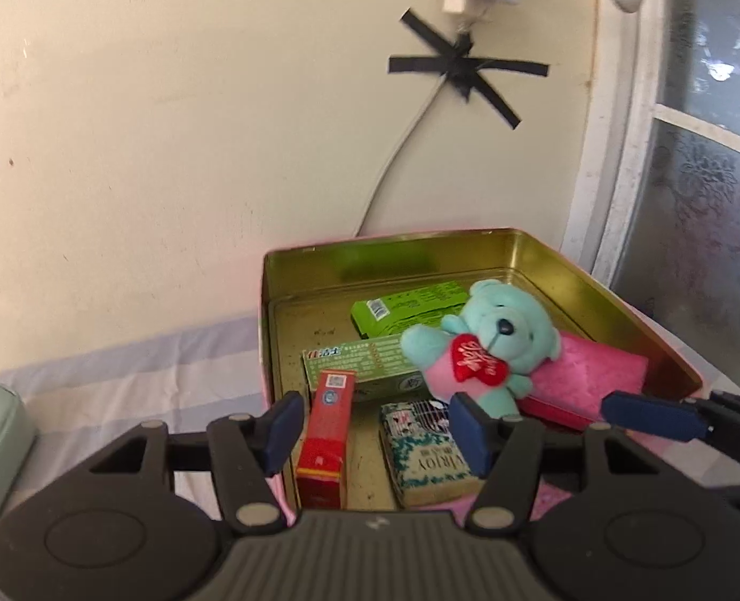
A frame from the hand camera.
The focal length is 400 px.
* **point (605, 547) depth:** 1.8 inches
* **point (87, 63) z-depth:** 8.3 inches
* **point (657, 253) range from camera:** 18.4 inches
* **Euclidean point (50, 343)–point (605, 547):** 17.7 inches
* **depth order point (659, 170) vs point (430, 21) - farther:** Point (659, 170)
